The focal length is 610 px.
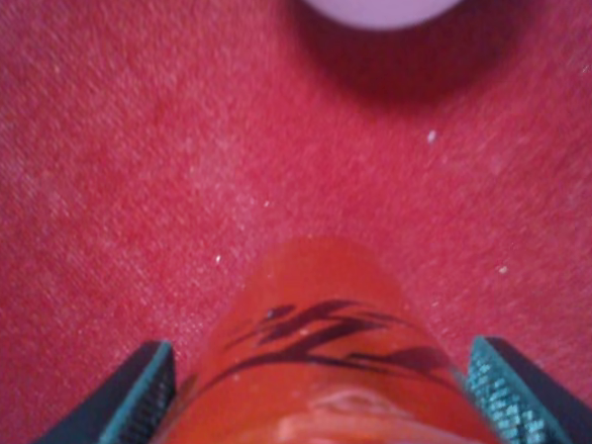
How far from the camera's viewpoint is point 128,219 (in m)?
0.222

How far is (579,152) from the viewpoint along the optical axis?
8.27 inches

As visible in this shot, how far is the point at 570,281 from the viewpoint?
21.4 centimetres

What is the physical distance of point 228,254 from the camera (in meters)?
0.221

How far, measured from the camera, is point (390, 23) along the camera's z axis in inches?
7.77

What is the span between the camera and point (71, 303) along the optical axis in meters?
0.227

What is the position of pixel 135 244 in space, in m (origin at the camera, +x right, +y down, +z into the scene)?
(-0.058, 0.008, 0.223)

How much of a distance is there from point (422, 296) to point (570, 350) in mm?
55

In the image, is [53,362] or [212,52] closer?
[53,362]

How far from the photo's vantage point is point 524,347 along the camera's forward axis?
21.8 centimetres

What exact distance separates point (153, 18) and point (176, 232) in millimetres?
75

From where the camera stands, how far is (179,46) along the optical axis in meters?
0.215

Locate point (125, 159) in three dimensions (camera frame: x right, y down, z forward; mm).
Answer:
(-61, -22, 220)

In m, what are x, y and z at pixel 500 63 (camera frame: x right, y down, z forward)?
(0.069, -0.054, 0.209)

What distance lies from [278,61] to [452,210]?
0.080 metres

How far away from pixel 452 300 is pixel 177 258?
0.100 m

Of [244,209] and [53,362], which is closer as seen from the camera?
[53,362]

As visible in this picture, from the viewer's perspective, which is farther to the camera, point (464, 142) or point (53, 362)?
point (464, 142)

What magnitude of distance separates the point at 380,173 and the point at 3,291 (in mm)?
145

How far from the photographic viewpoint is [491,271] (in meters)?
0.216

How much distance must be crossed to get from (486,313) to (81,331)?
0.486 feet
